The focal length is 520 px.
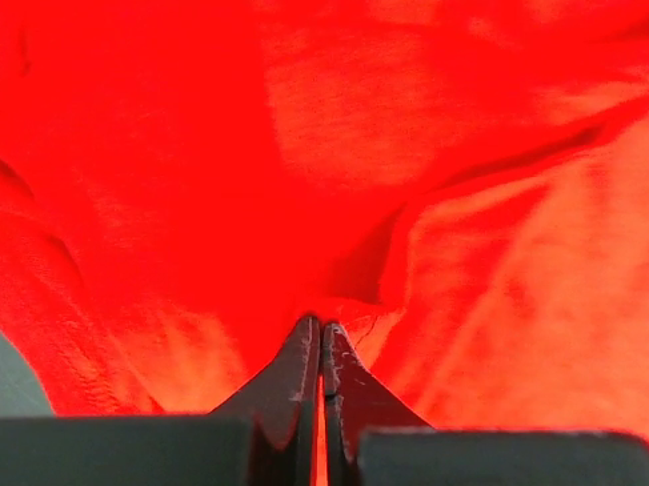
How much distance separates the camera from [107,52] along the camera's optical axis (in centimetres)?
14.0

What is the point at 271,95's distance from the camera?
0.500 ft

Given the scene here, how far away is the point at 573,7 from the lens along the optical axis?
155 mm

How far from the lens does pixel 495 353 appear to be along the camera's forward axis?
0.193 metres

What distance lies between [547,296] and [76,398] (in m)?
0.173

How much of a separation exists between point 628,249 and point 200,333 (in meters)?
0.155

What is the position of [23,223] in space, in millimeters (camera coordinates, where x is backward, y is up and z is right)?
(-155, 6, -90)

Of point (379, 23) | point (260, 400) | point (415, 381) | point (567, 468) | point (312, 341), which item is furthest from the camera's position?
point (415, 381)

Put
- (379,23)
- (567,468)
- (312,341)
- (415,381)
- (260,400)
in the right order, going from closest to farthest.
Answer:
(567,468)
(260,400)
(312,341)
(379,23)
(415,381)

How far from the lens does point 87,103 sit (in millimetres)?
144

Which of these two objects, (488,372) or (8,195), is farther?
(488,372)

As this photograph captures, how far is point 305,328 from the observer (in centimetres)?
13.5

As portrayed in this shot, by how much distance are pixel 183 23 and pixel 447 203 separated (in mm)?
93

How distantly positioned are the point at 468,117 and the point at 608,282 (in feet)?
0.281

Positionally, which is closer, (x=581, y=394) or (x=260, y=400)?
(x=260, y=400)

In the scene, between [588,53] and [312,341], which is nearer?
[312,341]

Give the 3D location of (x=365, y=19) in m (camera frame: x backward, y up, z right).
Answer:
(-0.147, 0.062, 0.012)

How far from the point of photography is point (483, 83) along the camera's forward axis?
0.157 m

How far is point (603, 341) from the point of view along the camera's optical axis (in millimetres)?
197

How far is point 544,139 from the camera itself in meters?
0.161

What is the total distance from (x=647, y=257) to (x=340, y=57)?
133mm

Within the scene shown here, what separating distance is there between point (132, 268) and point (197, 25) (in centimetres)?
7.4

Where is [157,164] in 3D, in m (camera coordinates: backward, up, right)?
(-0.154, 0.023, -0.049)
